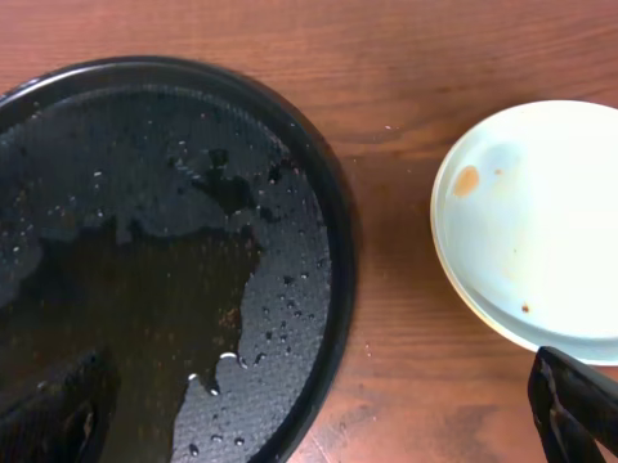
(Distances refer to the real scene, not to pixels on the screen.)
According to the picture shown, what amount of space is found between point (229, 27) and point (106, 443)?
0.36 meters

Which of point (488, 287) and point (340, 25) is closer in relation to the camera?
point (488, 287)

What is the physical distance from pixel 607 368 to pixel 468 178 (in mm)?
156

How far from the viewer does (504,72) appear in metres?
0.35

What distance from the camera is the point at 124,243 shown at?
12.88 inches

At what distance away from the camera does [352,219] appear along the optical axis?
31.7 centimetres

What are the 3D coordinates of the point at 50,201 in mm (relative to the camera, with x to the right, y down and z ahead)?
(-212, -25, 346)

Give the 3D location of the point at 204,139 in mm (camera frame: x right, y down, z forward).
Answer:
(-87, -77, 349)

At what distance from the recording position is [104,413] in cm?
9.3

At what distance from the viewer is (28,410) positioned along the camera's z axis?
2.68 inches

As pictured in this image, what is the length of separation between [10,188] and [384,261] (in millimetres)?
314

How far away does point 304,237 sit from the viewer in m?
0.31

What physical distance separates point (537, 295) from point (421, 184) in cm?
11.3

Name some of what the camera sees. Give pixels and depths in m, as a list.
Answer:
- top plate (580, 225): 0.297 m
- tray (103, 167): 0.352 m

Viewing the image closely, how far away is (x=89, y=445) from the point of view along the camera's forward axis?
0.281 feet

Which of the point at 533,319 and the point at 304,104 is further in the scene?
the point at 304,104

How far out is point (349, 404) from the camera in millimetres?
275
